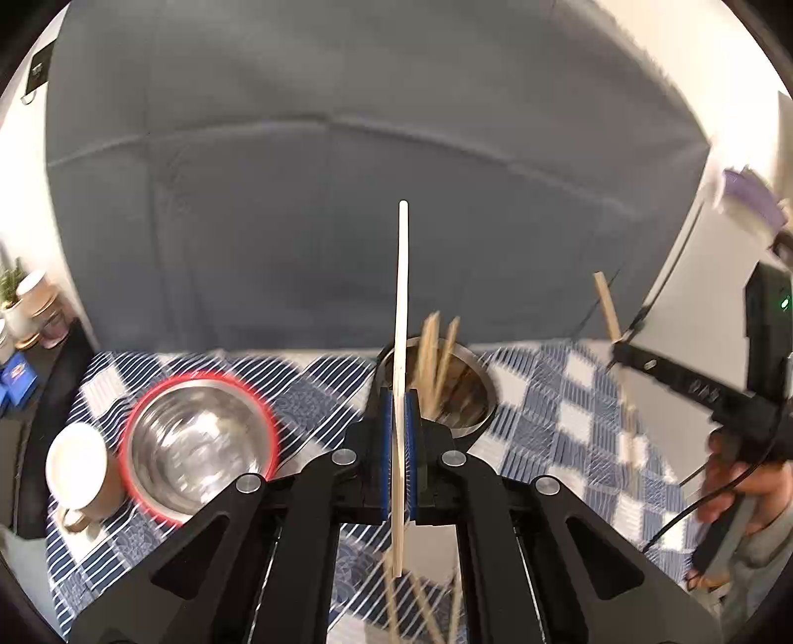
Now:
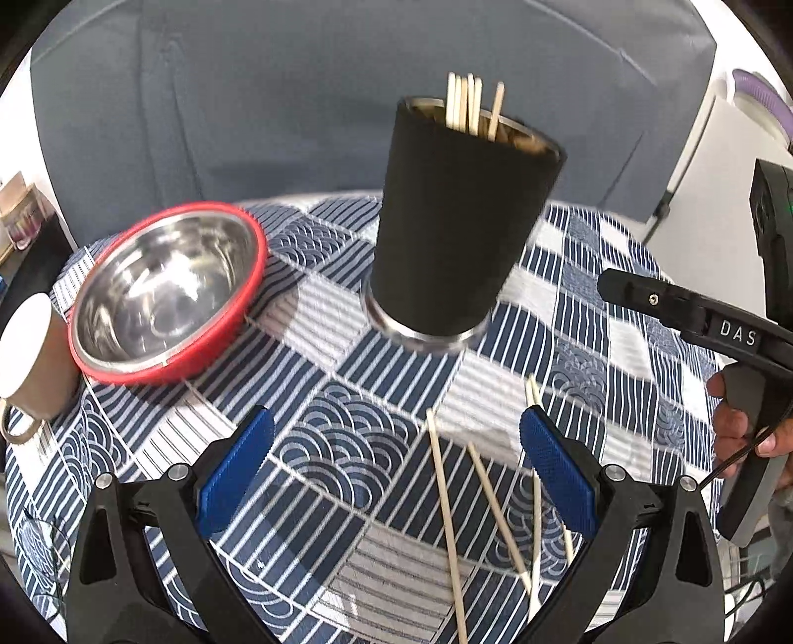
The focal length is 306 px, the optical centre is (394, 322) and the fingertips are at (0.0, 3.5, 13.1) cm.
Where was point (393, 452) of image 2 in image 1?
[359, 574]
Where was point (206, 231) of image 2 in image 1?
[225, 398]
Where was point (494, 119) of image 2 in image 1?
[447, 349]
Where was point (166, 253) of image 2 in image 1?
[194, 408]
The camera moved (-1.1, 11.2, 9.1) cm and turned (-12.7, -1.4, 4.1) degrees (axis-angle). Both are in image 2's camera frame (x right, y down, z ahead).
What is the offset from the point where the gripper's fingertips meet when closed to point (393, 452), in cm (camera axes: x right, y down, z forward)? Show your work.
Match in image 1: (359, 574)
Lens distortion: too large to triangulate
Depth by eye ≈ 18.4 cm
Right of the camera ≈ -0.1 cm
Down from the camera ≈ 8.3 cm
Offset = (right, down, depth) - fingertips = (-0.1, 8.3, 18.4) - (0.0, 3.5, 13.1) = (-0.1, 4.8, 5.3) cm
Is that point where the fingertips would close? no
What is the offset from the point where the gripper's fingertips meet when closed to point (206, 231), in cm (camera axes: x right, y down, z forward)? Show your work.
Match in image 1: (225, 398)
Lens distortion: too large to triangulate
Depth by eye ≈ 22.1 cm
Right of the camera ≈ -16.4 cm
Down from the camera ≈ -8.0 cm
Offset = (right, down, depth) - fingertips = (-16.4, -8.0, 22.1) - (0.0, 3.5, 13.1) = (-16.4, -11.5, 9.0) cm
Is that point where the fingertips would close? no
